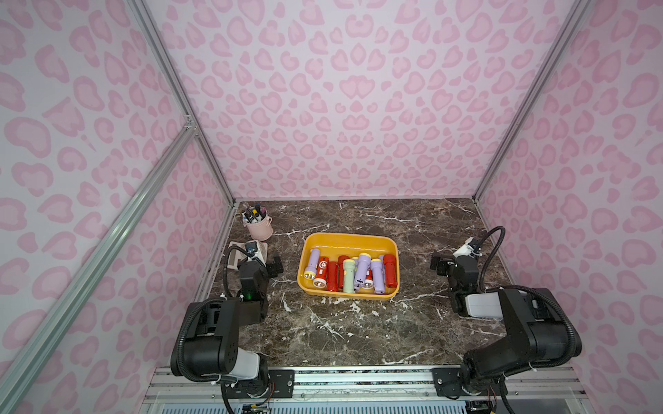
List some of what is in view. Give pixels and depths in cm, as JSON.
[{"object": "pink pen cup", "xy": [260, 230], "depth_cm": 105.5}]
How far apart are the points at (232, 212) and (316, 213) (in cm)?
39.7
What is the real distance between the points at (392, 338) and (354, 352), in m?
0.131
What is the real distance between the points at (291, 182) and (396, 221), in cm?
51.2
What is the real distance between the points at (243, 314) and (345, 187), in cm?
78.0
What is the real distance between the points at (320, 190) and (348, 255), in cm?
38.6
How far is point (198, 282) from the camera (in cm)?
101.5
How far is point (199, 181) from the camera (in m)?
1.027
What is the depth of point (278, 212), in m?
1.191
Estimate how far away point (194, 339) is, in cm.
46.0
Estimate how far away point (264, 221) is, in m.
1.017
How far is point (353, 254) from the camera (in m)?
1.014
